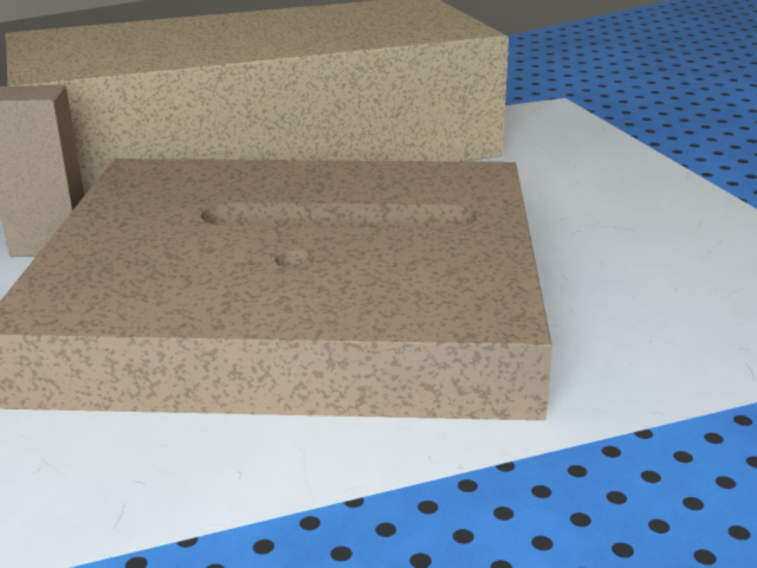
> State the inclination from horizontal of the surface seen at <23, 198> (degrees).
approximately 90°
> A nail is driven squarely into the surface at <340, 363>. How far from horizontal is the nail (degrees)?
approximately 0°
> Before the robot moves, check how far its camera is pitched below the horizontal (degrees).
approximately 28°
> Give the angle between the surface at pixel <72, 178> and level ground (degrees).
approximately 89°
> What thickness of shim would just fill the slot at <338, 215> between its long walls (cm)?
approximately 2.3 cm
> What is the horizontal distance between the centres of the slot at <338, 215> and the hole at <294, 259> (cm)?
approximately 4.3 cm
